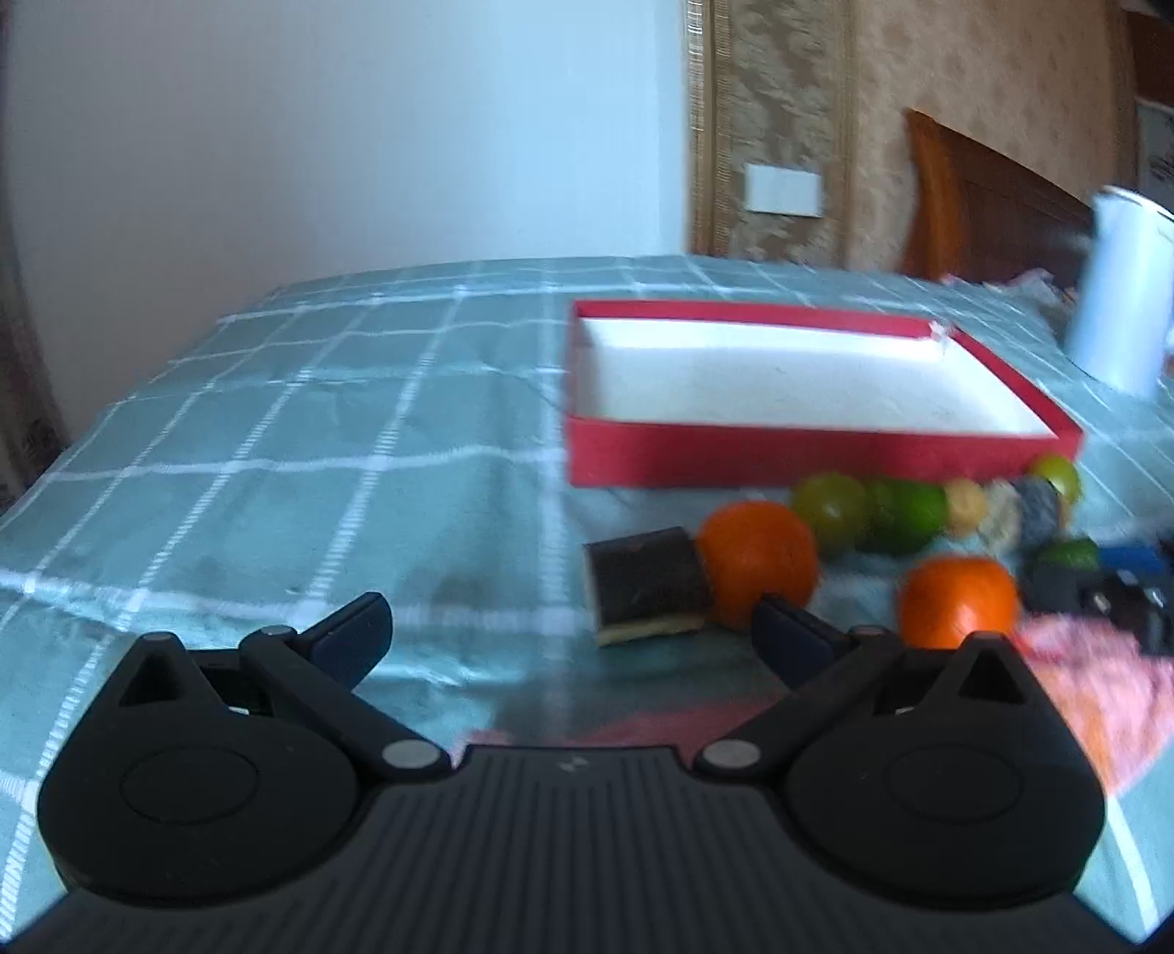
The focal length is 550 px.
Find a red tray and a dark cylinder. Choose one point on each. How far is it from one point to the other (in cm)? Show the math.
Red tray: at (807, 459), depth ≈ 22.8 cm
Dark cylinder: at (649, 580), depth ≈ 15.1 cm
Gap in the image plane ≈ 9.0 cm
Depth gap = 22.8 − 15.1 = 7.7 cm
Total distance = √(gap in the image plane² + depth gap²) = √(9.0² + 7.7²) = 11.8 cm
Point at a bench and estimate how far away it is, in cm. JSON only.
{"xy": [308, 455], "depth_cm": 27.3}
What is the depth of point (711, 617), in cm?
16.4
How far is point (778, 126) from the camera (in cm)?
82.0
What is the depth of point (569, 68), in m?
0.754
